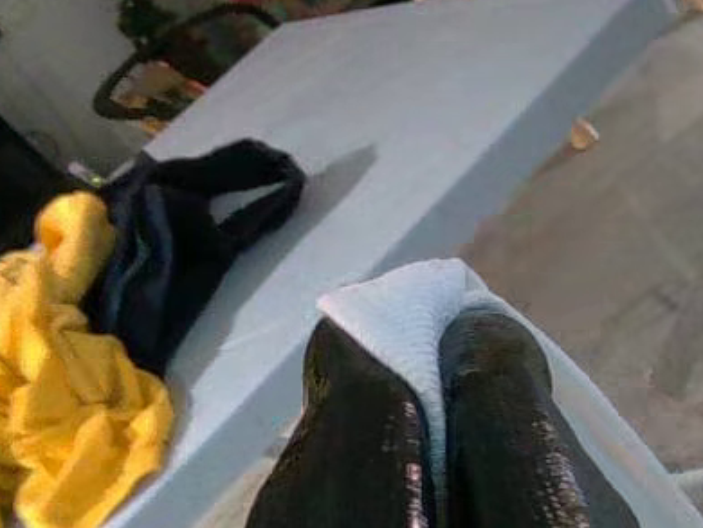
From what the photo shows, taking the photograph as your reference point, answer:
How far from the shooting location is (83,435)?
497 mm

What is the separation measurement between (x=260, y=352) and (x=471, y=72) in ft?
1.009

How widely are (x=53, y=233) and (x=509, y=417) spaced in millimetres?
656

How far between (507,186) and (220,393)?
0.833 ft

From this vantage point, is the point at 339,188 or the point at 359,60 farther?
the point at 359,60

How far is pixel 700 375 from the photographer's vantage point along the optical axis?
110.9cm

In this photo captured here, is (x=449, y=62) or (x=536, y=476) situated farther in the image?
(x=449, y=62)

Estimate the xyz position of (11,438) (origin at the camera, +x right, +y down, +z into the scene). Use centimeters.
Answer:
(-23.4, 12.0, 50.0)

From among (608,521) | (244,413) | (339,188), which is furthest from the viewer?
(339,188)

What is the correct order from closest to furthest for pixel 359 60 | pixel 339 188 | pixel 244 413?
pixel 244 413, pixel 339 188, pixel 359 60

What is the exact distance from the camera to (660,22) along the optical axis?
0.589 meters

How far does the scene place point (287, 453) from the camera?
2.75 inches

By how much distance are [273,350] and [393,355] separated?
1.412 feet

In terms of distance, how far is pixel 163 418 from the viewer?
0.497 metres

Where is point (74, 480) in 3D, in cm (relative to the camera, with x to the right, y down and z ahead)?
(-18.4, 14.4, 48.2)

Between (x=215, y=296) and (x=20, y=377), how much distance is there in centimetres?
15.9

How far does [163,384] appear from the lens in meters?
0.532

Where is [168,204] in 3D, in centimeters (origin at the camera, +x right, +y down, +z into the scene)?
(-14.0, -4.5, 56.6)

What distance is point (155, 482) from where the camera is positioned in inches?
18.52

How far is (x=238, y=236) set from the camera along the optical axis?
61.4cm

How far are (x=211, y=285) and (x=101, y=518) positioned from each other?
0.206m

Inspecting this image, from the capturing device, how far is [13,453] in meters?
0.524
